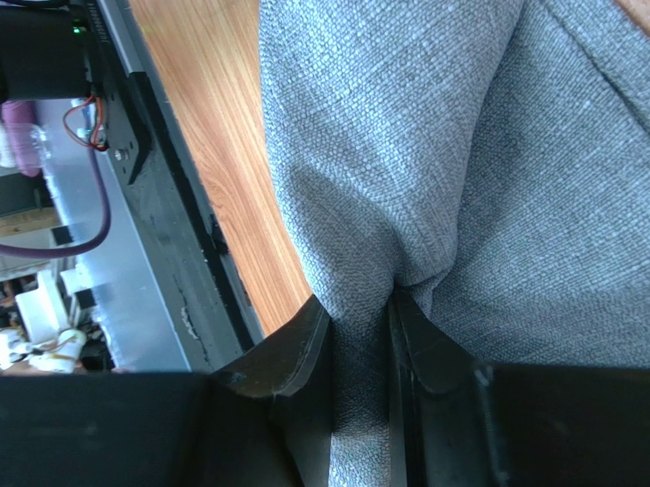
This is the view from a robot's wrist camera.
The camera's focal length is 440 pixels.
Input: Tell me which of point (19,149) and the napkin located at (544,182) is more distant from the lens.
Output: Point (19,149)
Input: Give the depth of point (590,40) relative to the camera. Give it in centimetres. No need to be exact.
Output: Roughly 9cm
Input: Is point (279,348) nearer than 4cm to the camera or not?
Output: No
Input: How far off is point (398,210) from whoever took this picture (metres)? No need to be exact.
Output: Roughly 0.11m
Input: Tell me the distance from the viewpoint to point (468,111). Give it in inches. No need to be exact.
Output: Roughly 4in
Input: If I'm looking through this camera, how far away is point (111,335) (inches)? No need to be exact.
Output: Roughly 27in
